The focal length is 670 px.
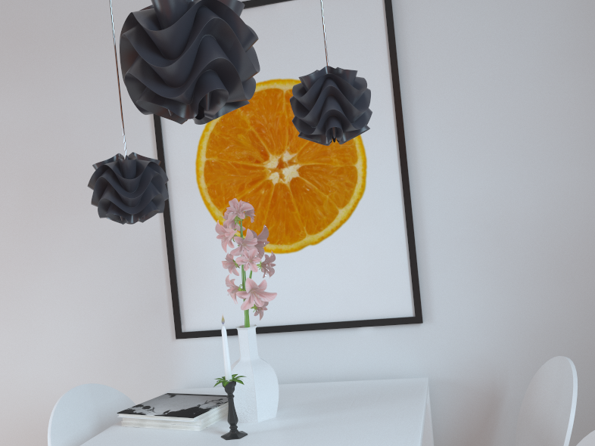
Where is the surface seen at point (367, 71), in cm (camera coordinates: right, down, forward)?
(21, -46, 205)

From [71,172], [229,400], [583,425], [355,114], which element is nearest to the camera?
[355,114]

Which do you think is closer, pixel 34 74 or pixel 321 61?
pixel 321 61

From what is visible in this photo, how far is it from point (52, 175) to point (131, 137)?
0.32 meters

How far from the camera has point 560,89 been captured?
1942mm

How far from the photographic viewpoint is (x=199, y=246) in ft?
7.14

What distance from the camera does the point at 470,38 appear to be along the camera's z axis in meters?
2.00

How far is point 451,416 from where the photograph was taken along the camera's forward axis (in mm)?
2016

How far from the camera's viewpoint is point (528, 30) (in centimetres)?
196

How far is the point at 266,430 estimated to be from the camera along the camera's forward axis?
162 cm

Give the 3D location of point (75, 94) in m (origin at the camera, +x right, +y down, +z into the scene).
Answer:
(-0.75, -0.43, 2.28)

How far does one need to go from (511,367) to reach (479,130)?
2.32ft

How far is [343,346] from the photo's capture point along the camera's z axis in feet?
6.85

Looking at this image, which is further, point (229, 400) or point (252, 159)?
point (252, 159)

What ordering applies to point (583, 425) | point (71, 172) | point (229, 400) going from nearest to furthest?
point (229, 400) < point (583, 425) < point (71, 172)

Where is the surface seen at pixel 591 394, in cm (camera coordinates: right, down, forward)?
(85, 50, 193)

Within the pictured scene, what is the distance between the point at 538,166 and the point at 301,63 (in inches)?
30.6

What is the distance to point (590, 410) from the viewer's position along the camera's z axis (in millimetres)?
1930

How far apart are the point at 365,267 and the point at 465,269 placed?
300 millimetres

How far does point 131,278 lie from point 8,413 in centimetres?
68

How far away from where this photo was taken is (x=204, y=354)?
7.17 feet

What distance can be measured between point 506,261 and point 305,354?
0.68m

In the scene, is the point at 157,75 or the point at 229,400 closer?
the point at 157,75
